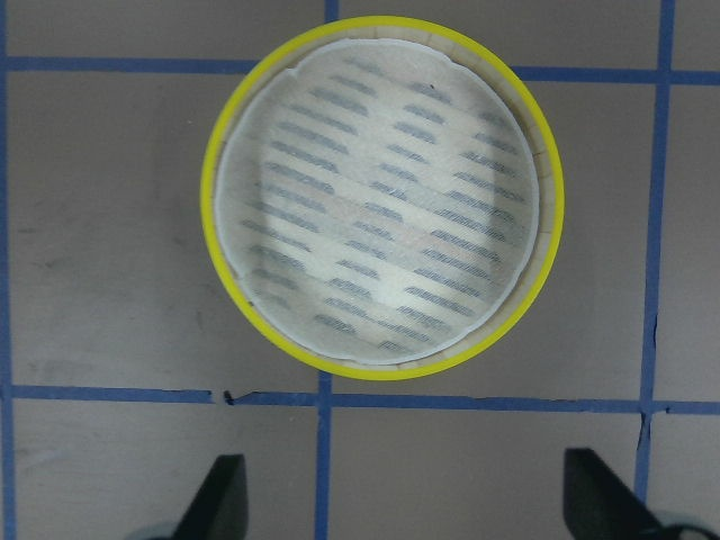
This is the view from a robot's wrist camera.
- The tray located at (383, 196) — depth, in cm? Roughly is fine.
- Around 35 cm.
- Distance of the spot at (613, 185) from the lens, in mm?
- Around 370 mm.
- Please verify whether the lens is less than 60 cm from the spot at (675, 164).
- Yep.
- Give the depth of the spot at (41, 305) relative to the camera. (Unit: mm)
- Around 380 mm.
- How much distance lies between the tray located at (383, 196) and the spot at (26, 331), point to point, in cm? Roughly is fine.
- Around 28 cm.
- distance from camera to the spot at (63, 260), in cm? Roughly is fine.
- Around 38 cm.
